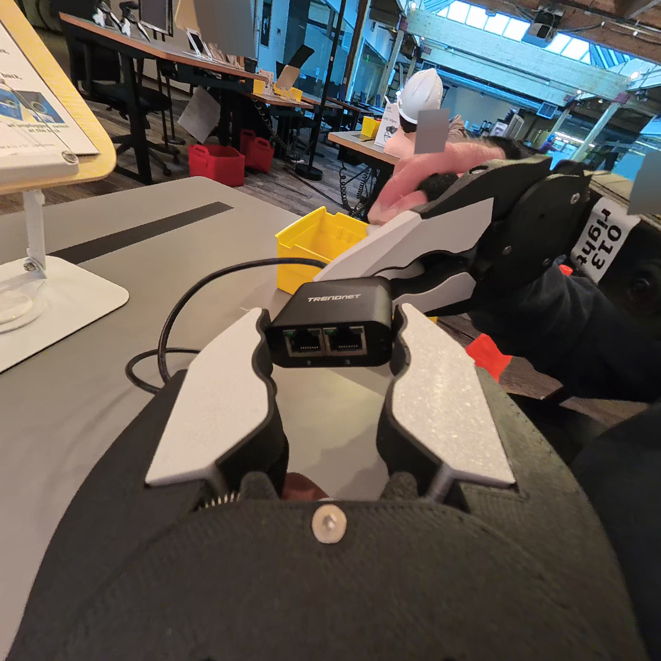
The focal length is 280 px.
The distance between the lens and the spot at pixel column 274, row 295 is 500 mm.
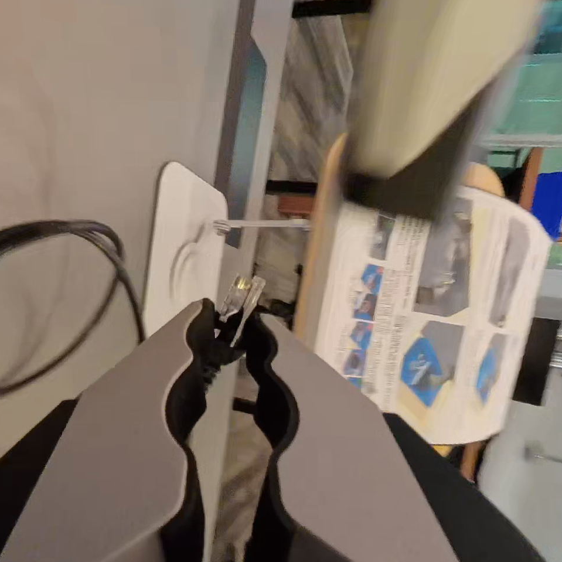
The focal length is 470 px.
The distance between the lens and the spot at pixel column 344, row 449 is 82 mm.
